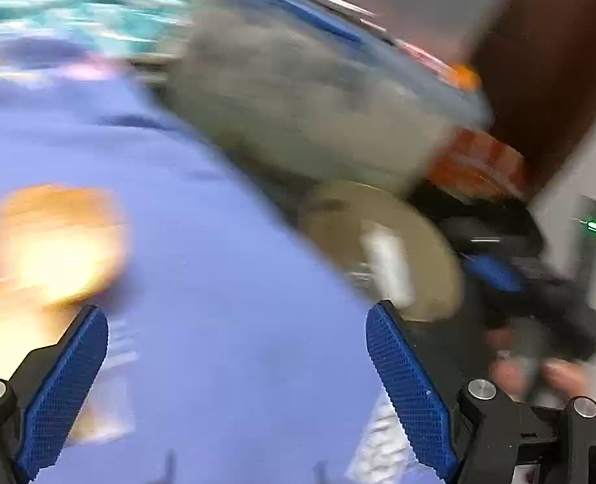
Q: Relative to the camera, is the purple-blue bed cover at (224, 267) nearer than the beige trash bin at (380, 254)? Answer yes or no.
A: yes
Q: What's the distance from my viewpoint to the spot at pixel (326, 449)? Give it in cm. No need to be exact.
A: 25 cm
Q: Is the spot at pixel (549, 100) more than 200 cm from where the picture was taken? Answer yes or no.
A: no
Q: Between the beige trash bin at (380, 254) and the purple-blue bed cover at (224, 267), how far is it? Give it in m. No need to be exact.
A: 0.26 m
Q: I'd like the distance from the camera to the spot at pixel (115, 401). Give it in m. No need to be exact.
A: 0.21 m
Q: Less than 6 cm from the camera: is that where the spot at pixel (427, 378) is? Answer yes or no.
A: no
